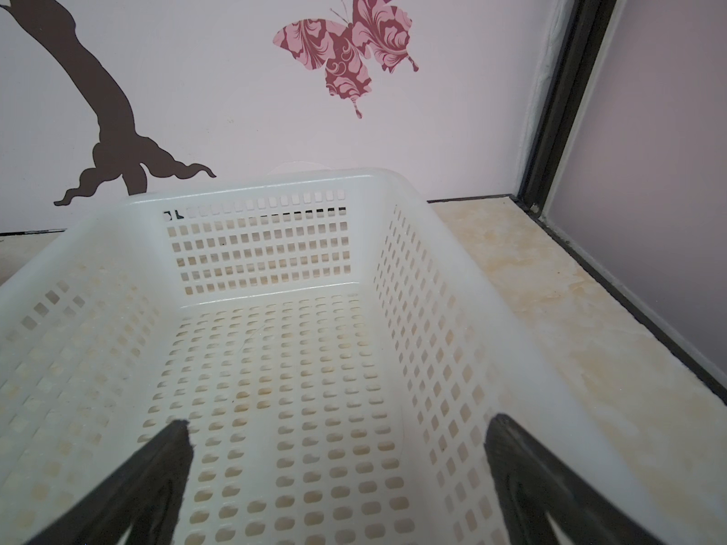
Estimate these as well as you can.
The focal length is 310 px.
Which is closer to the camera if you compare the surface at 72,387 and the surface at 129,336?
the surface at 72,387

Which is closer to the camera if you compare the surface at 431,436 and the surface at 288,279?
the surface at 431,436

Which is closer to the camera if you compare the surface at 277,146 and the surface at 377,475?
the surface at 377,475

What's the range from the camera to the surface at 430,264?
196 millimetres

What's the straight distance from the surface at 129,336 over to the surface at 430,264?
234 millimetres

